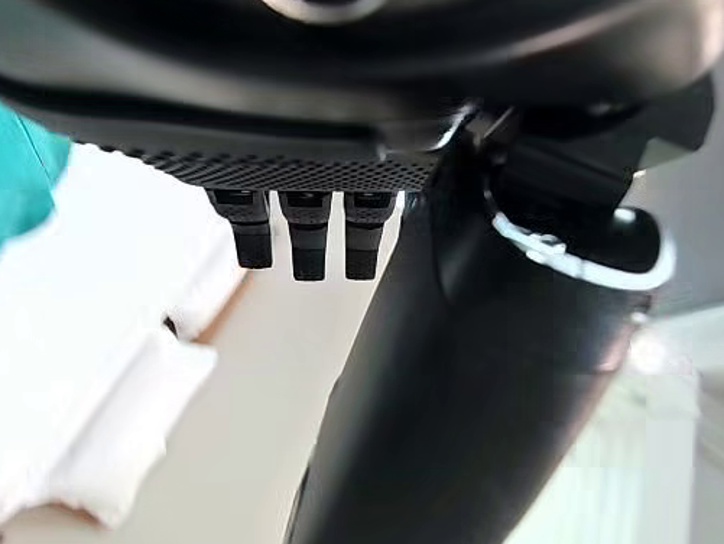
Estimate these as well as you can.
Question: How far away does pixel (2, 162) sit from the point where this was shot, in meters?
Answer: 0.27 m

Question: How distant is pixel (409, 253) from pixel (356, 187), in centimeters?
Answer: 3 cm

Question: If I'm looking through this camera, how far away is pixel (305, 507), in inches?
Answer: 3 in

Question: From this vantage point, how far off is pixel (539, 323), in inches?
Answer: 2 in

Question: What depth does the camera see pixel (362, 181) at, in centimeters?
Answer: 9 cm

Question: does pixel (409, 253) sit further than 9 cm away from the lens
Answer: No

